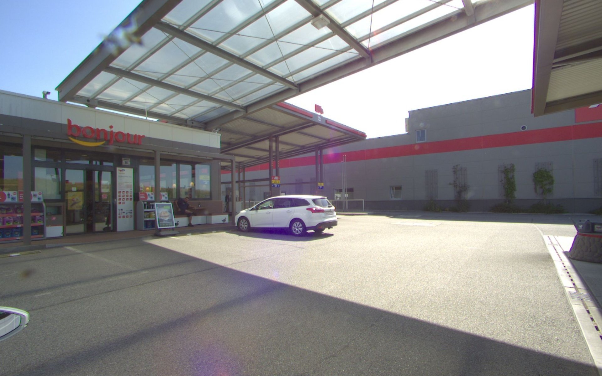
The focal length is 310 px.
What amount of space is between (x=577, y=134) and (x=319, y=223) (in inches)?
889

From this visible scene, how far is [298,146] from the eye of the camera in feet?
90.8

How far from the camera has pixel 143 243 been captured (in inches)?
365

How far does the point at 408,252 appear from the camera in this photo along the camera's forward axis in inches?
329

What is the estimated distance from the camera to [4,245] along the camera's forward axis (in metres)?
8.21

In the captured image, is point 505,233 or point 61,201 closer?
point 61,201

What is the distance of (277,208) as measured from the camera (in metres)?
11.9

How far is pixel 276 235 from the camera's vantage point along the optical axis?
11.6 meters

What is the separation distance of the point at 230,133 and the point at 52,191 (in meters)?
12.1

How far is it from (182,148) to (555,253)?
13.9 metres

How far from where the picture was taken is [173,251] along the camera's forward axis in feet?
26.8

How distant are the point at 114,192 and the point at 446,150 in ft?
83.3

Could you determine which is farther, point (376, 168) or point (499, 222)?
point (376, 168)

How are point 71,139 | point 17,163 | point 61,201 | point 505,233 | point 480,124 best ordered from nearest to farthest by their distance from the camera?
point 71,139 → point 61,201 → point 505,233 → point 17,163 → point 480,124

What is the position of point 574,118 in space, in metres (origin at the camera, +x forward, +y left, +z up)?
(22.07, -19.56, 5.21)

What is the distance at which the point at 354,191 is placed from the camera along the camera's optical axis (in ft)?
106

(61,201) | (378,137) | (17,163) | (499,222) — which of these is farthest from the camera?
(378,137)

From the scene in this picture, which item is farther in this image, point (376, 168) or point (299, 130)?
point (376, 168)

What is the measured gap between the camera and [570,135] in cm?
2220

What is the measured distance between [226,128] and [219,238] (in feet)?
39.3

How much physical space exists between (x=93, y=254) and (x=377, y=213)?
73.7 ft

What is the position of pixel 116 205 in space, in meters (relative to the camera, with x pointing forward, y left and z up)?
(11.63, 6.97, -0.41)

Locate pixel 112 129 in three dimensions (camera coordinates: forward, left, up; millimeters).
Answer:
(10106, 6199, 2019)
